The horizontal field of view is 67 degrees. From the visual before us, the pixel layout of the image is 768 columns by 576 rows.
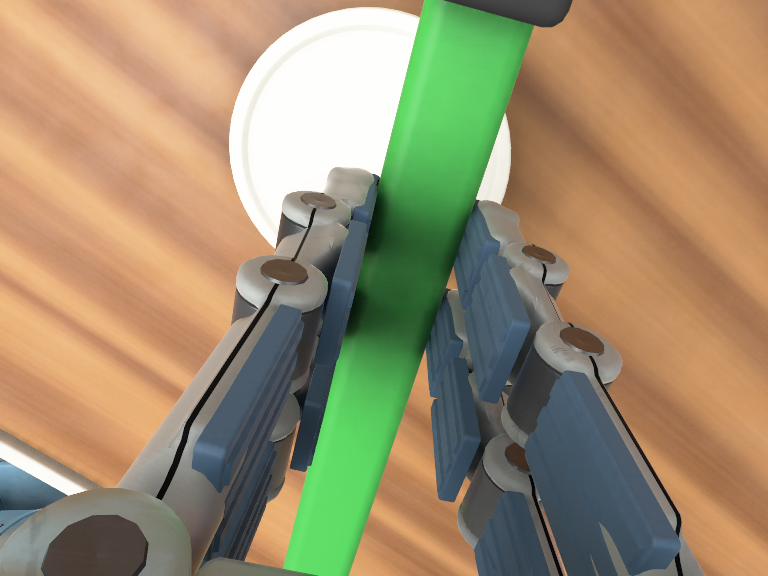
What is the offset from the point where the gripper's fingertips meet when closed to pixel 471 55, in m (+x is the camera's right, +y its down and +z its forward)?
(0.014, -0.054, -0.020)

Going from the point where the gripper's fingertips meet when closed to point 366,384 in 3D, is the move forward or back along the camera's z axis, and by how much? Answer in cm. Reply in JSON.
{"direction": "forward", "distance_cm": 2.4}

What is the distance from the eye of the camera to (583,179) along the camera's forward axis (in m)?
0.26

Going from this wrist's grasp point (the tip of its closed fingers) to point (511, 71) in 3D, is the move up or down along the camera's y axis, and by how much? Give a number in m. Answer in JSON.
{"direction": "up", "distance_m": 0.051}

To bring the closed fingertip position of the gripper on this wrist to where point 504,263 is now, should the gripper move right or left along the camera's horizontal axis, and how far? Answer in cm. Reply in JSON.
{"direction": "right", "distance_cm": 2.1}

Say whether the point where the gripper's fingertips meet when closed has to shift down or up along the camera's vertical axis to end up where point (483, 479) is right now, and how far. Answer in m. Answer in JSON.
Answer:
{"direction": "down", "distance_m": 0.034}

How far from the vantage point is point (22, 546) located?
0.155 feet

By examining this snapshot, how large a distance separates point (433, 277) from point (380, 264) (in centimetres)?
1.5

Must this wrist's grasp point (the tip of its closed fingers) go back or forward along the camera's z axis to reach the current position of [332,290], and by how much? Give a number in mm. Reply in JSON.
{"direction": "back", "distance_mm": 48}

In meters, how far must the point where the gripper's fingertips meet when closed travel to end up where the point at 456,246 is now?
0.02

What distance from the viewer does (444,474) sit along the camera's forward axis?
0.12 metres

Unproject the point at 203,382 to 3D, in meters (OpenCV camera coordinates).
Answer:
(-0.023, 0.012, 0.075)

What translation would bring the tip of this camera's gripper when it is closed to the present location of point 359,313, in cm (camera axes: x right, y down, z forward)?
(-1.2, 0.5, 1.3)

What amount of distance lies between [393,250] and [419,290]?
0.045ft

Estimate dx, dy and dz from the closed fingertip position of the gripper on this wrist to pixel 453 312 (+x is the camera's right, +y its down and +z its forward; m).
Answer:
(0.014, 0.004, 0.009)

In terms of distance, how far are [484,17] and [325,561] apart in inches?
7.28

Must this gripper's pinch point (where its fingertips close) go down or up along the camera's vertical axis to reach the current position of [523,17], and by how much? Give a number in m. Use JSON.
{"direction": "up", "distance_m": 0.055}

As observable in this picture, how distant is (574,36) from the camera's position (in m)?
0.23

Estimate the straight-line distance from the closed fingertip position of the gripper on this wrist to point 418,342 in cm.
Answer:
2.2

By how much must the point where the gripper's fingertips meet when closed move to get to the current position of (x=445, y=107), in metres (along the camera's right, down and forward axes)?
(0.009, -0.044, -0.015)
